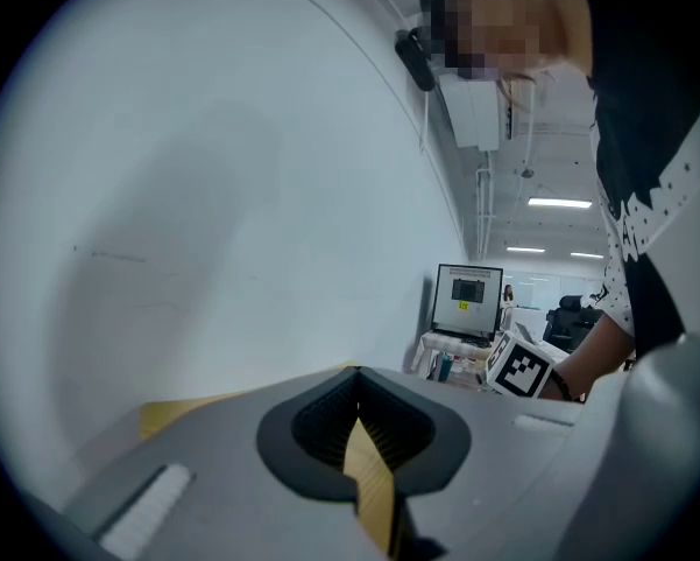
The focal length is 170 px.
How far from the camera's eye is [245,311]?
0.330 m

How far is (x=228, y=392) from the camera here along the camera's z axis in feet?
0.978

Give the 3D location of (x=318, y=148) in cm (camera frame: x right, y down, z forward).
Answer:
(-9.0, -36.9, 42.2)

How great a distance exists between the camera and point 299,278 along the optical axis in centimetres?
42.8

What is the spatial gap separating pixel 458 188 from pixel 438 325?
311.6 centimetres

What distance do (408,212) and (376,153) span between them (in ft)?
1.246

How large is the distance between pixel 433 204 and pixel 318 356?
1447 mm

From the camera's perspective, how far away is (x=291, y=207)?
390 mm

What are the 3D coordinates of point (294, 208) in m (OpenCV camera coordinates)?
(-0.135, -0.173, 0.395)

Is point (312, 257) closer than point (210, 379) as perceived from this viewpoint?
No

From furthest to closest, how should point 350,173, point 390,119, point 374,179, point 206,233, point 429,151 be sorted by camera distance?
1. point 429,151
2. point 390,119
3. point 374,179
4. point 350,173
5. point 206,233

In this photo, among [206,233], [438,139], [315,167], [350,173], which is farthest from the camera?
[438,139]

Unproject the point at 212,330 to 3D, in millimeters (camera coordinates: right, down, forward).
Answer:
(-260, 95, 280)

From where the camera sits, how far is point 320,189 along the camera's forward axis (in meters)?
0.448

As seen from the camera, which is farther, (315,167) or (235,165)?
(315,167)

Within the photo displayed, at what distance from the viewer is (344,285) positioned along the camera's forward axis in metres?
0.555

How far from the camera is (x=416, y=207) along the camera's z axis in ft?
3.307

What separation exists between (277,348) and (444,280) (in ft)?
3.505

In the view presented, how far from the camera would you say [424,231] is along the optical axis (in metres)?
1.154

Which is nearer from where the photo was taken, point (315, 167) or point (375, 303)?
point (315, 167)

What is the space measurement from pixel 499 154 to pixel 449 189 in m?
1.494

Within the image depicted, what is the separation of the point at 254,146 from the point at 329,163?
22.2cm

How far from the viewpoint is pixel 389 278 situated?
2.583 feet
